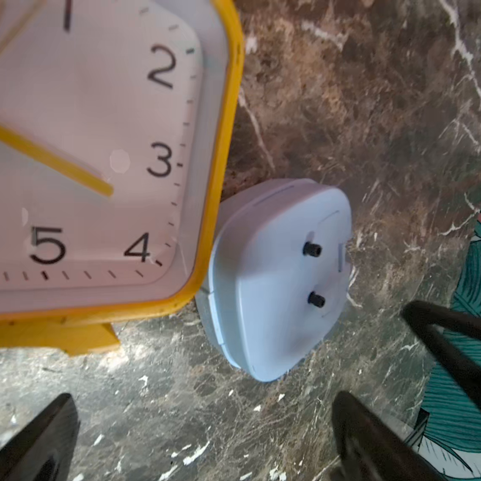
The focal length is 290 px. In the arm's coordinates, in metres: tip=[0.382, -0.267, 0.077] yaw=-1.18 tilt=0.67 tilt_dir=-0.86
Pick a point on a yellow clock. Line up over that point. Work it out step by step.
Yellow clock: pixel (1, 153)
Where the gripper would land: (131, 330)
Offset right in the picture ~ -0.042 m
Offset up in the picture ~ 0.077 m
Picture right, in the arm's axes = (cos(yaw), sin(yaw)) = (cos(-1.18), sin(-1.18)) = (0.381, -0.925)
Picture up, in the arm's axes = (-sin(yaw), cos(yaw)) = (0.925, 0.381)
Move = offset right * picture right + offset up * picture up = -0.042 * (0.381, -0.925) + 0.077 * (0.925, 0.381) = (0.055, 0.068) m
Goal = tip + move = (0.382, -0.267) + (0.055, 0.068) = (0.437, -0.199) m
Length of the move = sqrt(0.055**2 + 0.068**2) = 0.087 m
Already lined up (within 0.02 m)? 0.087 >= 0.02, so no
